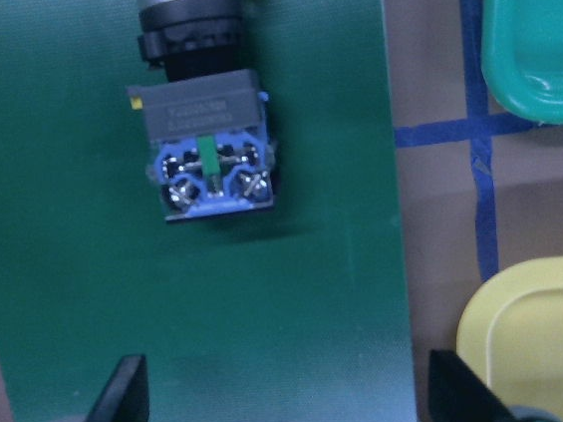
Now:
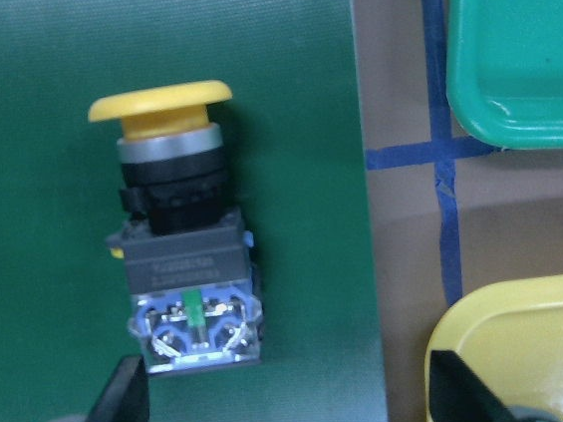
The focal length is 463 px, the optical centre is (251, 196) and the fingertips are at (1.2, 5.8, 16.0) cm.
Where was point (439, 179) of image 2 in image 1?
[476, 156]
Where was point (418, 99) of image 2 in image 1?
[453, 76]
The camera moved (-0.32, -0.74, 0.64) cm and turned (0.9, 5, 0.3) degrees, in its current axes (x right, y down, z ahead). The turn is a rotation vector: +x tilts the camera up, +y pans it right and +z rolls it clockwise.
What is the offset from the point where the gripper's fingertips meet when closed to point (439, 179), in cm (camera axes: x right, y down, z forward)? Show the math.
Same point in image 1: (476, 156)
Lens distortion: small
Without the rotation = (476, 156) rotated by (-0.9, -5, -0.3) degrees = (428, 164)
Shift in y = 164 - 179 = -15 px
Pixels from centre = 164 - 196 = -32 px
Depth = (focal length * move down - pixels from centre * move ahead) / shift = (463 * (-0.74) - (-32) * 0.64) / (-15) = (-342.62 - (-20.48)) / (-15) = -322.14 / (-15) = 21.5 cm
Right of the camera = (x - centre x) * depth / focal length = (439 - 251) * 21.5 / 463 = 8.7 cm
Down from the camera = (y - centre y) * depth / focal length = (179 - 196) * 21.5 / 463 = -0.8 cm
From the fingertips = (right, down, depth) - fingertips = (8.7, -0.8, 21.5) - (1.2, 5.8, 16.0) = (7.5, -6.6, 5.5) cm
Is that point where the fingertips would close? no
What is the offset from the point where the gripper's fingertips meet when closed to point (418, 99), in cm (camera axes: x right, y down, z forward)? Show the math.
Same point in image 1: (453, 76)
Lens distortion: small, but there's too little parallax to triangulate reliably
Estimated depth ~ 21.1 cm
Right of the camera = (x - centre x) * depth / focal length = (418 - 251) * 21.1 / 463 = 7.6 cm
Down from the camera = (y - centre y) * depth / focal length = (99 - 196) * 21.1 / 463 = -4.4 cm
From the fingertips = (right, down, depth) - fingertips = (7.6, -4.4, 21.1) - (1.2, 5.8, 16.0) = (6.4, -10.2, 5.1) cm
Is that point where the fingertips would close? no
